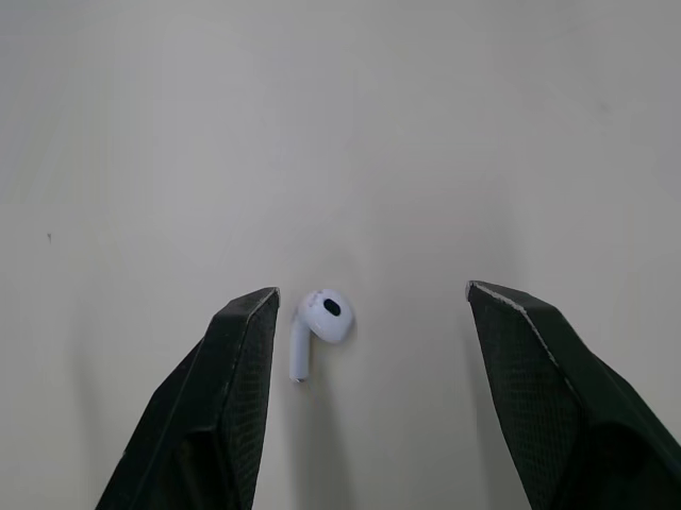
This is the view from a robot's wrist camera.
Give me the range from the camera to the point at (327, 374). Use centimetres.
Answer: 12.7 cm
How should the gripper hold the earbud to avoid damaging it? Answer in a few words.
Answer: Gently, with a light squeeze
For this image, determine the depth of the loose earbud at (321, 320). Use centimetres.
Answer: 12.4 cm
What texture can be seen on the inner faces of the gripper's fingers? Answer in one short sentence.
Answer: They have a fine, grid-like texture.
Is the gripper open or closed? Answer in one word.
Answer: Open
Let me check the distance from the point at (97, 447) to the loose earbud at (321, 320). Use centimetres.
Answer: 8.0 cm
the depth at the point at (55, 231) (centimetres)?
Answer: 13.7 cm
